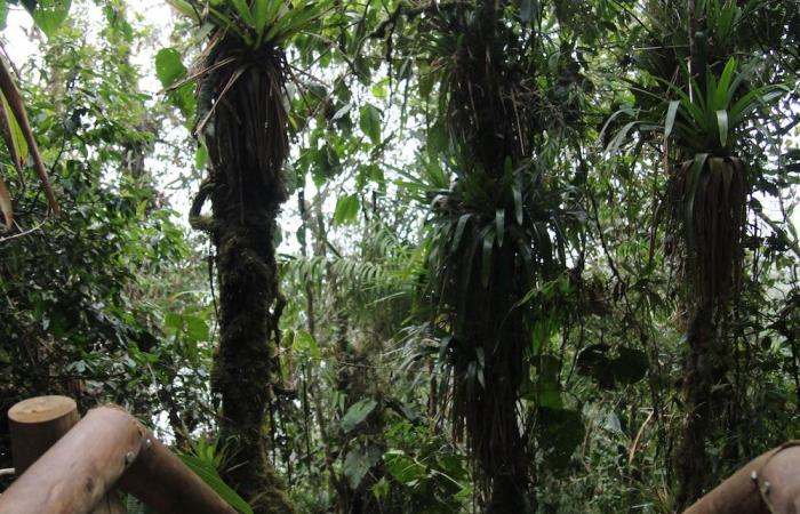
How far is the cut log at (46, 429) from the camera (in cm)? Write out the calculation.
Endpoints: (12, 464), (77, 405)
Physical size ≈ 10.9 cm
Size in pixels = √((77 − 12)² + (464 − 405)²) = 88 px
Focal length ≈ 750 px
Depth = focal length × physical size ÷ size in pixels = 750 × 10.9 ÷ 88 = 92.9 cm
